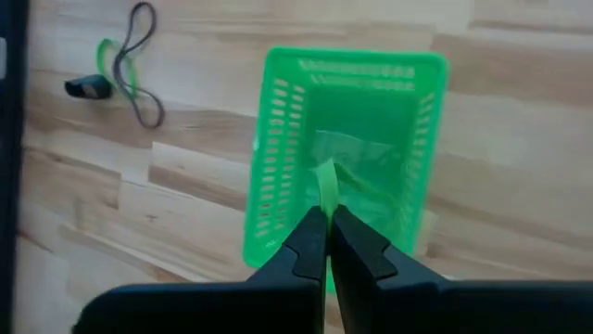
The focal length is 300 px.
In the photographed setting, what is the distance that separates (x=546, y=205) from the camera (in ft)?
0.649

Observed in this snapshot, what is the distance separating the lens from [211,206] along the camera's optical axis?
0.958 ft

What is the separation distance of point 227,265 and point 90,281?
0.203 metres

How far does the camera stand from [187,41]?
0.288 meters

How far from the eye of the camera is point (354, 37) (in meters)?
0.233

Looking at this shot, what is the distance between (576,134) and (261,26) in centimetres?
24.3

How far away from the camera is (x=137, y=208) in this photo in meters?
0.326

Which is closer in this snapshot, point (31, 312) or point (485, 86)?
point (485, 86)

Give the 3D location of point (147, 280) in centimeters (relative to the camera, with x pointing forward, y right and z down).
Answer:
(32.9, -17.1, 12.5)

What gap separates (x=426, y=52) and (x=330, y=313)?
0.221 meters

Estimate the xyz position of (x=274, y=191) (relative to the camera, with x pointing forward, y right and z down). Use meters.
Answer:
(0.233, -0.022, 0.019)

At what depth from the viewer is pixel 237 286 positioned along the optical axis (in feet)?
0.114

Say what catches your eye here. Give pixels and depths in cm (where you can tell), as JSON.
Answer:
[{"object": "green basket", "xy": [277, 231], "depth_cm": 24.6}, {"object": "green rubber band", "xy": [323, 189]}]

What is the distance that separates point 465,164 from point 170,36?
0.946 feet

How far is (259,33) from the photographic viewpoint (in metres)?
0.261

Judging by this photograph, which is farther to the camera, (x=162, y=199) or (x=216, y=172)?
(x=162, y=199)

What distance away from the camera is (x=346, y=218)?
91 millimetres

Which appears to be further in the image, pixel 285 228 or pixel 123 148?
pixel 123 148
